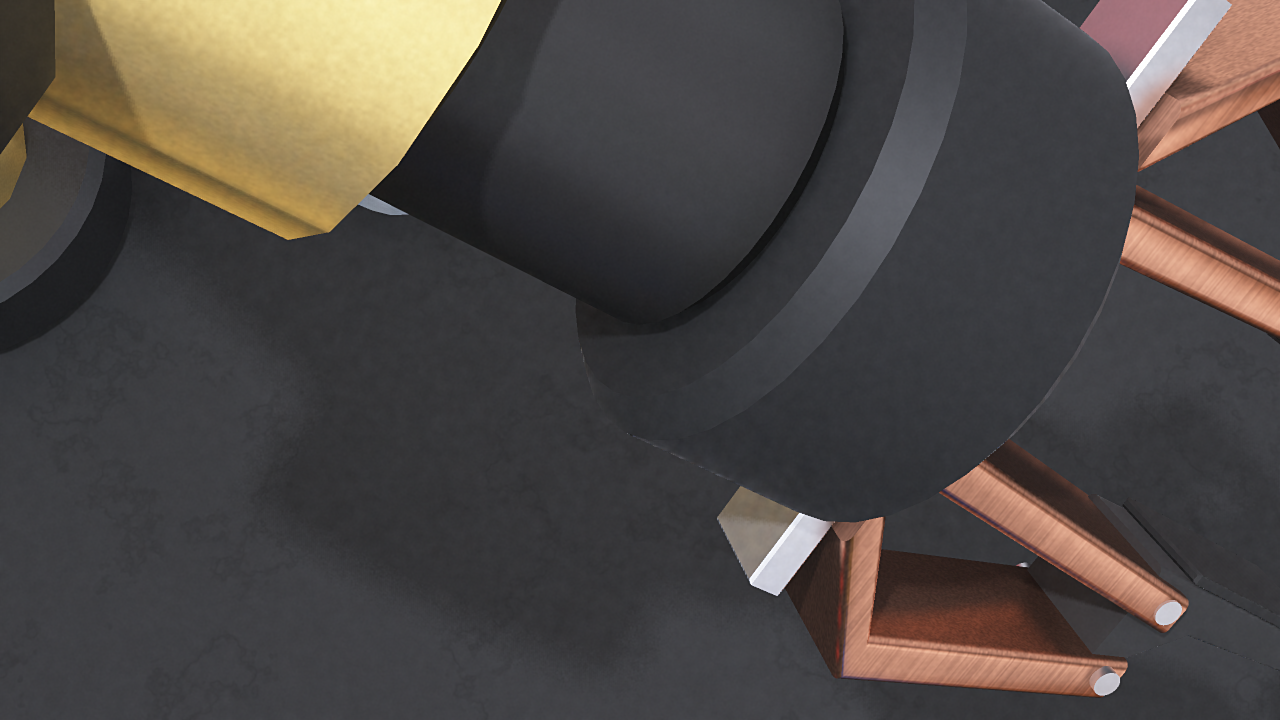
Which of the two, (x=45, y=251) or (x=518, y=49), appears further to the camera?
(x=45, y=251)

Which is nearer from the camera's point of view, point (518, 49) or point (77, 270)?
point (518, 49)

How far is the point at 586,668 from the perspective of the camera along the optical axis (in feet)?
1.543

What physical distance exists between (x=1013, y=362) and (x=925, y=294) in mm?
16

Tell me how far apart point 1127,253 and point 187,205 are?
1.285ft

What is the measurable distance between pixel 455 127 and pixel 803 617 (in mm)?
112

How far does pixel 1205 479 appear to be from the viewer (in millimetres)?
491

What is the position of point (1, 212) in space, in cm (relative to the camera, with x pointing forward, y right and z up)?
(48.9, -20.1, 4.6)

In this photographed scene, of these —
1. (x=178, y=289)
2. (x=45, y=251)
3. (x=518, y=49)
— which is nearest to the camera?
(x=518, y=49)

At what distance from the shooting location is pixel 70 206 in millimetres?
489

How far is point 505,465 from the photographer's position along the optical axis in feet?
1.620

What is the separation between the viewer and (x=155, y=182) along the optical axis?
53.1 cm

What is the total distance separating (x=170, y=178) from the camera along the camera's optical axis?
0.556 feet

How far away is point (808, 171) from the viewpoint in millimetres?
178

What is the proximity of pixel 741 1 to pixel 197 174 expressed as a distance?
0.202 ft

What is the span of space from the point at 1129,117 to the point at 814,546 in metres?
0.075

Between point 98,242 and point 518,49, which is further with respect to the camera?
point 98,242

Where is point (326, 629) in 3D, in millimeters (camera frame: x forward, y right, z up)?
(475, -96, -83)

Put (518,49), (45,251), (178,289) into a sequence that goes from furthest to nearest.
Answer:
(178,289) > (45,251) > (518,49)

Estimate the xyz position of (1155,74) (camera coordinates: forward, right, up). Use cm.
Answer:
(20.0, 6.6, 3.7)

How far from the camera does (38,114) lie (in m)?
0.162

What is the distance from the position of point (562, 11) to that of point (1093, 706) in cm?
36.5

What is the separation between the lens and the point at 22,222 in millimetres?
487
